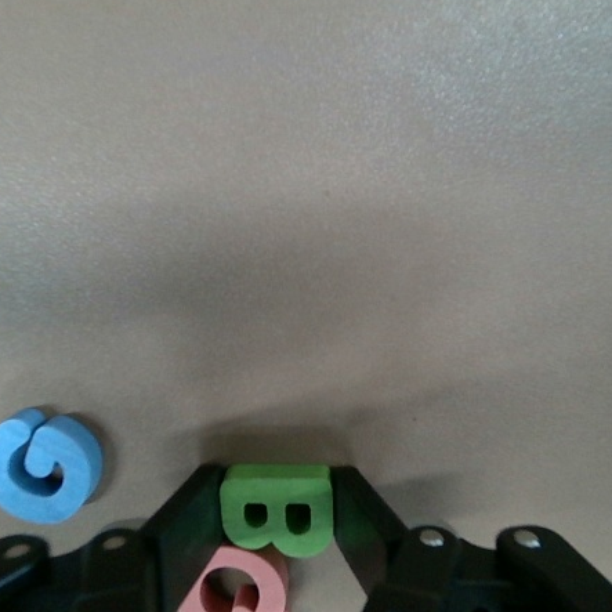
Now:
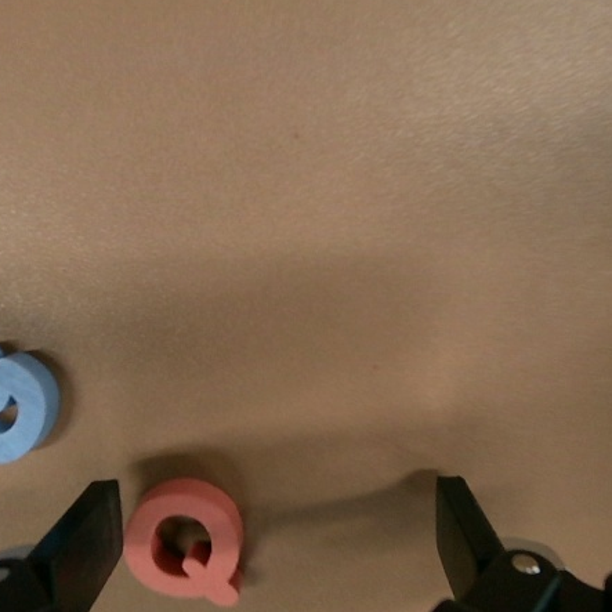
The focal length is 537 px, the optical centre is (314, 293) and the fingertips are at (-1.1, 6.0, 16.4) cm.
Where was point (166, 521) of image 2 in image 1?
[215, 571]
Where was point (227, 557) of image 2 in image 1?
[274, 605]
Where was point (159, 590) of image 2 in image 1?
out of view
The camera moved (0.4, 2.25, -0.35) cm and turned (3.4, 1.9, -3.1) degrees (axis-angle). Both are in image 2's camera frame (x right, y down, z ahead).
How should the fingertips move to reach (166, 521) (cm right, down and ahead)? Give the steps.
Match in image 1: (215, 571)
Lens distortion: small
With the camera's turn undone = (215, 571) rotated by (-3.4, -1.9, 3.1) degrees = (176, 608)
Shift in y = 608 - 521 = 87 px
Pixels from centre = 608 - 293 = 315 px
Depth = (focal length · move down - pixels from centre · move ahead) / shift = (537 · 2.25 - 315 · (-0.35)) / 87 = (1208.25 - (-110.25)) / 87 = 1318.5 / 87 = 15.2 cm
Right of the camera = (x - centre x) · depth / focal length = (166 - 314) · 15.2 / 537 = -4.2 cm
Down from the camera = (y - centre y) · depth / focal length = (521 - 293) · 15.2 / 537 = 6.5 cm
Offset = (right, down, depth) - fingertips = (-4.2, 6.5, 15.2) - (-1.1, 6.0, 16.4) = (-3.1, 0.5, -1.2) cm
Would the fingertips close on that exact spot? maybe
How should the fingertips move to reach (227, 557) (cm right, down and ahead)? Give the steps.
Match in image 1: (274, 605)
Lens distortion: small
With the camera's turn undone = (274, 605) rotated by (-3.4, -1.9, 3.1) degrees = (236, 647)
Shift in y = 647 - 557 = 90 px
Pixels from centre = 647 - 293 = 354 px
Depth = (focal length · move down - pixels from centre · move ahead) / shift = (537 · 2.25 - 354 · (-0.35)) / 90 = (1208.25 - (-123.9)) / 90 = 1332.15 / 90 = 14.8 cm
Right of the camera = (x - centre x) · depth / focal length = (227 - 314) · 14.8 / 537 = -2.4 cm
Down from the camera = (y - centre y) · depth / focal length = (557 - 293) · 14.8 / 537 = 7.3 cm
Offset = (right, down, depth) - fingertips = (-2.4, 7.3, 14.8) - (-1.1, 6.0, 16.4) = (-1.3, 1.3, -1.6) cm
Would the fingertips close on that exact spot? maybe
